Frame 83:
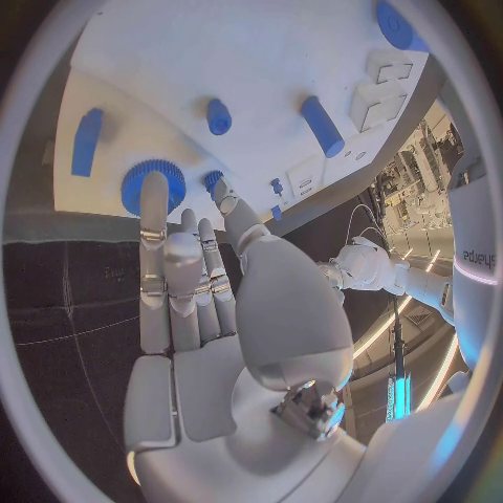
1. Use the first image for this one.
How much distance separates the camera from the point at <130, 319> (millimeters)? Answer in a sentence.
Its depth is about 468 millimeters.
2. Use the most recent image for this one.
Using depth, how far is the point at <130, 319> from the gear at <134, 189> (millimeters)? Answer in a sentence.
My estimate is 632 millimeters.
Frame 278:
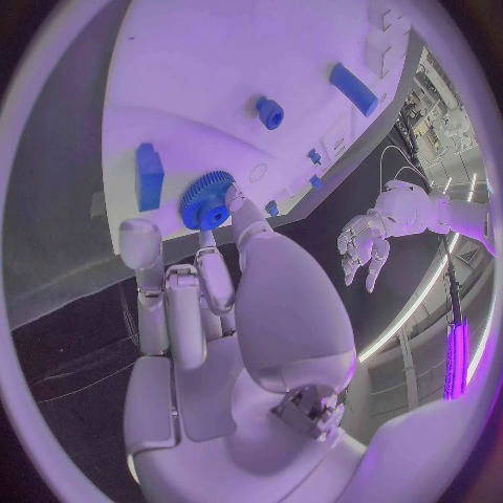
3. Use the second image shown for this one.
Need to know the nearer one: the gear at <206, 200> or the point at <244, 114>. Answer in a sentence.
I'd say the point at <244, 114>.
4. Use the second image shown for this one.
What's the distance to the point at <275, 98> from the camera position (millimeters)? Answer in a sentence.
That's 72 millimeters.
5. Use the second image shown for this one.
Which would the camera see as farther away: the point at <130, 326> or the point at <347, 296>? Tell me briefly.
The point at <347, 296>, by depth.
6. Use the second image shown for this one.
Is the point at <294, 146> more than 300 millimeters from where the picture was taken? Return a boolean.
false
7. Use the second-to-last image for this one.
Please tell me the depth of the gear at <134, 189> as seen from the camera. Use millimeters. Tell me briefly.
Somewhere near 89 millimeters.
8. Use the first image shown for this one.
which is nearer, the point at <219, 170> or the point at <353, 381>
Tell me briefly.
Going with the point at <219, 170>.
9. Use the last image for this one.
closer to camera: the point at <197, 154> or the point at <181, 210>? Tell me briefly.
The point at <197, 154>, it seems.
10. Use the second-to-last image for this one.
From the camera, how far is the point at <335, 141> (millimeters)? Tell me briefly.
Approximately 71 millimeters.
